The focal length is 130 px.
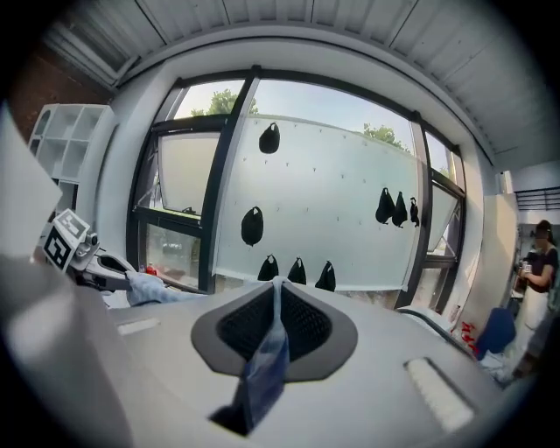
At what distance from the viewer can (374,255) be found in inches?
34.44

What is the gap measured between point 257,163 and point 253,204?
29.4cm

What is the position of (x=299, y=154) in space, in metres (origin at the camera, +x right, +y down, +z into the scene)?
(0.140, -0.457, 0.877)

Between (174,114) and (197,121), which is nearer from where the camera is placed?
(197,121)

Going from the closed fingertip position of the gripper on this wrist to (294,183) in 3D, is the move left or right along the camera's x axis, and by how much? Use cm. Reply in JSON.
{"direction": "right", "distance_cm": 10.6}

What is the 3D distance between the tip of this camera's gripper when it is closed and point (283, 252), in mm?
796

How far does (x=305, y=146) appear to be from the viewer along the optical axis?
876 mm

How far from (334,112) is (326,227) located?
946mm

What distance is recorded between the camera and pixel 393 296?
2.917 feet

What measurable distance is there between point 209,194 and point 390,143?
1.51m

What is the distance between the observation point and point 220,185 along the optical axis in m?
0.80

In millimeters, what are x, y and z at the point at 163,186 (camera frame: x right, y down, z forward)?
(-1179, -325, 1063)

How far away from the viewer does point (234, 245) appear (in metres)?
0.89

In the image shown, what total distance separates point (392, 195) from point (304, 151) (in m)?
0.78

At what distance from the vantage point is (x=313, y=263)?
88.0 cm

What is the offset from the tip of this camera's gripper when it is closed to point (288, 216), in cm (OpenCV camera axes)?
(6.3, -6.9, 77.5)

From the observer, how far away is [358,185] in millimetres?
869

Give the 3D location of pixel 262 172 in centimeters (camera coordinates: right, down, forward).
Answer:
(-11.8, -32.0, 88.4)

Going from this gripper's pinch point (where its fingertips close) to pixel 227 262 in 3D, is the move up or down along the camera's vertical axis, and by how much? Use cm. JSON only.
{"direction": "down", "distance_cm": 26.4}

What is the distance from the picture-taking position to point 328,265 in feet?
2.85

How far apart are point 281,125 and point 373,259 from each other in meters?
1.24

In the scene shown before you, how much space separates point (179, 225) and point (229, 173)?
0.52 m

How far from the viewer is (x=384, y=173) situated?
0.86m

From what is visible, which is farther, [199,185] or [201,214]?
[199,185]

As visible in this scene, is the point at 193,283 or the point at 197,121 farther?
the point at 193,283
